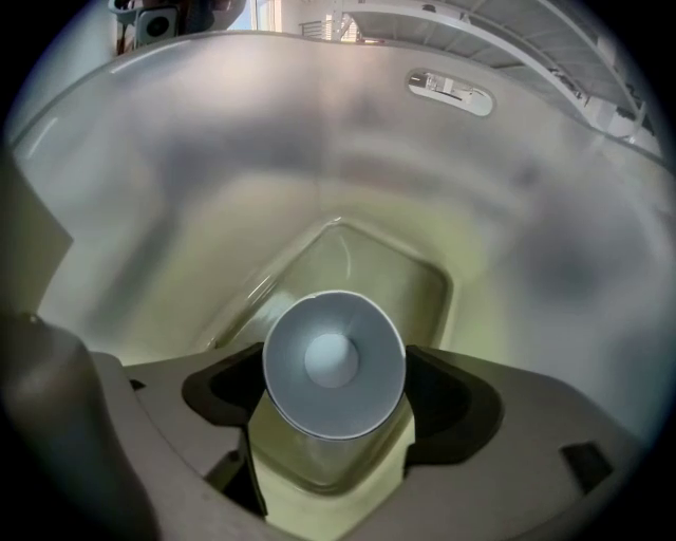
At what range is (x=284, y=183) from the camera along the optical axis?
330 millimetres

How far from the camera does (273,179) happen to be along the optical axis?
343 mm

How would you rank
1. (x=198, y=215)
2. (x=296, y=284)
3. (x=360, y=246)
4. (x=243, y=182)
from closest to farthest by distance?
(x=296, y=284) < (x=360, y=246) < (x=198, y=215) < (x=243, y=182)

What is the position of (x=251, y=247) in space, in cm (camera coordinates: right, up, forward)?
(-13.0, 3.1, 23.1)

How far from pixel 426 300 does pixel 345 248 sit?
0.445ft

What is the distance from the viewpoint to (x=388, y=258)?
22.9cm

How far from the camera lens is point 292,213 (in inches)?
10.73

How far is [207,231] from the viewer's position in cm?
25.2

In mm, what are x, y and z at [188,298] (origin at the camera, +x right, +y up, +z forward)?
(-216, -45, 183)

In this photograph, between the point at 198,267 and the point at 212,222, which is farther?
the point at 212,222

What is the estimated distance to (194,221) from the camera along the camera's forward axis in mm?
271

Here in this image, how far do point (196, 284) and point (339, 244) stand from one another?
229mm

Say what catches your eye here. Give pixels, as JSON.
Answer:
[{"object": "grey cup", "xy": [335, 365]}, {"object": "white label", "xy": [451, 92]}]

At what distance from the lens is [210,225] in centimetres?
26.1

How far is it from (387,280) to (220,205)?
14.62 inches

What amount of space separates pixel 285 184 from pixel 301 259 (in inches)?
8.42

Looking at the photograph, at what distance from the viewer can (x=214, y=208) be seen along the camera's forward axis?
28.9 cm
